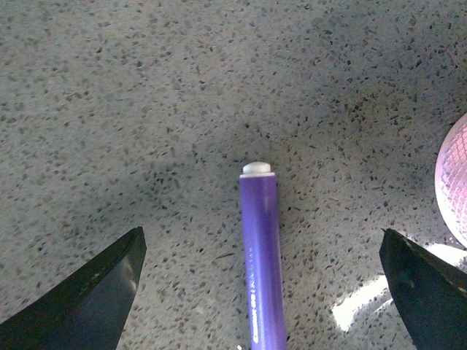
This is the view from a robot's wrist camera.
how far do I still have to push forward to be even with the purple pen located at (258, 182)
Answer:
Approx. 2.7 centimeters.
